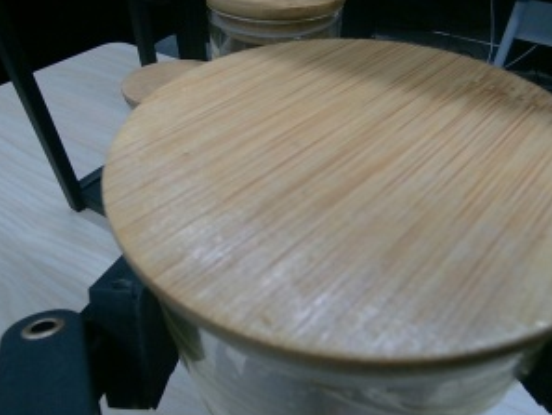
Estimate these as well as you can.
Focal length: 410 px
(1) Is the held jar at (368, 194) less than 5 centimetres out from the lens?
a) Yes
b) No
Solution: b
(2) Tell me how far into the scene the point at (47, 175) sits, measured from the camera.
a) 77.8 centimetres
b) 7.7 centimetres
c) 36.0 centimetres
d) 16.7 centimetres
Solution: c
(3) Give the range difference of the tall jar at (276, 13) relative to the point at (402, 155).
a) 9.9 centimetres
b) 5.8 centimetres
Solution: a
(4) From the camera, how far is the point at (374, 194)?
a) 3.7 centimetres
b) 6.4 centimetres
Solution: b
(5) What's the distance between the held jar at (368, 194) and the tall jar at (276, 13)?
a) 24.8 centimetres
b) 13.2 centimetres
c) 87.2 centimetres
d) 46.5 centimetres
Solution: b
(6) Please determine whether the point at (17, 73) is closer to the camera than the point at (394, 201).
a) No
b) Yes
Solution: a
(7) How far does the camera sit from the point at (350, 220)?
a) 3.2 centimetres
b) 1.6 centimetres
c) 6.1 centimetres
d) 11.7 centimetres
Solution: c
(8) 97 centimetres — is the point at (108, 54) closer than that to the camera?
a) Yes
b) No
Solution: a
